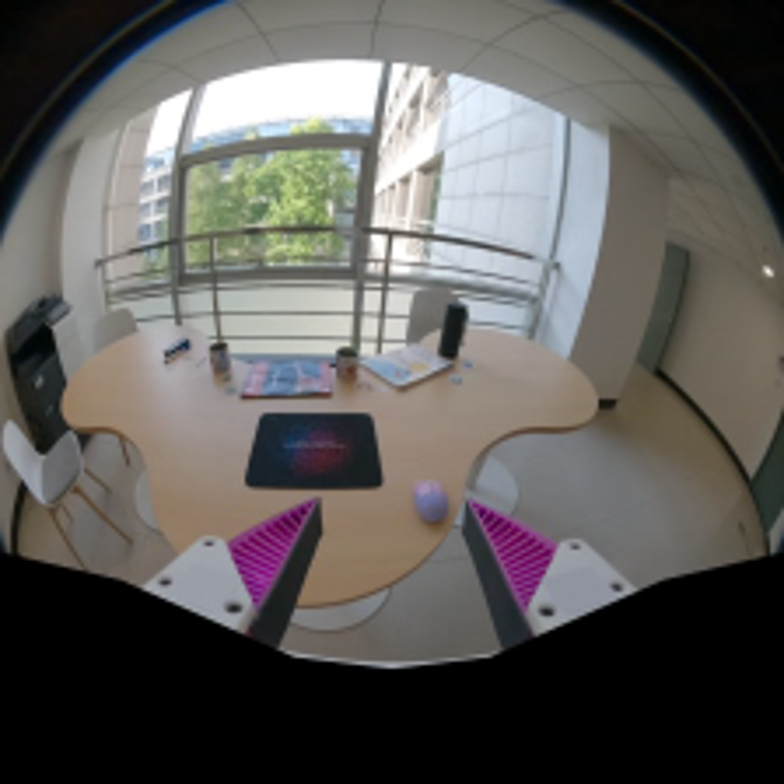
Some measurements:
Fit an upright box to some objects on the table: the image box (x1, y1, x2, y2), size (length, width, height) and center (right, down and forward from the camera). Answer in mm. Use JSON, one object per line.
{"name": "purple computer mouse", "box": [413, 480, 448, 522], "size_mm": [71, 59, 35], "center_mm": [75, 221, 581]}

